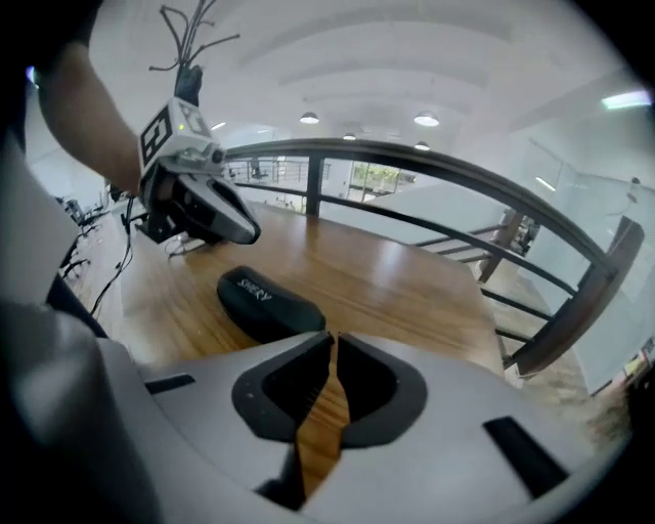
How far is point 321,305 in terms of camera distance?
230 mm

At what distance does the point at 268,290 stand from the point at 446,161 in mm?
572

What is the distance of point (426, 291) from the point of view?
0.898ft

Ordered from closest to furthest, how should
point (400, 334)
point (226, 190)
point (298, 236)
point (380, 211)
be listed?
point (226, 190) → point (400, 334) → point (298, 236) → point (380, 211)

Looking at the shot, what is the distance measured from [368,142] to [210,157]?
1.598 feet

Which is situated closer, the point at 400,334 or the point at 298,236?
the point at 400,334

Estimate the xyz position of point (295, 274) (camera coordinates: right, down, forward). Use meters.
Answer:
(-0.064, 0.030, 0.285)

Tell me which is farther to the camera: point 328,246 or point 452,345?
point 328,246

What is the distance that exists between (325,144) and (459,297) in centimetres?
62.9

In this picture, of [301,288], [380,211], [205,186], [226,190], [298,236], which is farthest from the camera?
[380,211]

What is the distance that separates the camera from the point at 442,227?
466 millimetres

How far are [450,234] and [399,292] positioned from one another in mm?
384

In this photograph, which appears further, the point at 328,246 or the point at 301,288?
the point at 328,246

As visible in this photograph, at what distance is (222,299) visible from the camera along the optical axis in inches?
6.86

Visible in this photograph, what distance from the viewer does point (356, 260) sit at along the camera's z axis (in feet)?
1.127

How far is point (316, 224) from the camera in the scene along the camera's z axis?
499mm

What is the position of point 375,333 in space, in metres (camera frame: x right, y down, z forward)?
(0.063, 0.102, 0.196)

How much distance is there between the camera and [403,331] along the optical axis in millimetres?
199

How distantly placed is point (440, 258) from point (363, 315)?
33.7 centimetres

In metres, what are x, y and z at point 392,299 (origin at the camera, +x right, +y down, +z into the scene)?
(0.109, 0.070, 0.252)

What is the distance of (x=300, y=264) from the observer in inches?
12.33

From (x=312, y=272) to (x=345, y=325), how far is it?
0.410ft

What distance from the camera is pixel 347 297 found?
24.8 centimetres
